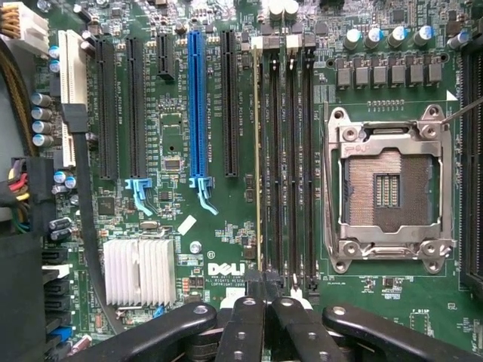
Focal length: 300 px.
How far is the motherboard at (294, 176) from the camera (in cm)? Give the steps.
Actual span ≈ 26.6 cm
Edge pixels: (54, 176), (476, 176)
Span in the image = 476 - 54 = 422 px
Distance from the camera = focal length · actual span / span in the image = 300 · 26.6 / 422 = 18.9 cm
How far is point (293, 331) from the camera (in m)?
0.087
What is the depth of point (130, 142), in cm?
19.2
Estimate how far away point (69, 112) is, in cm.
17.9
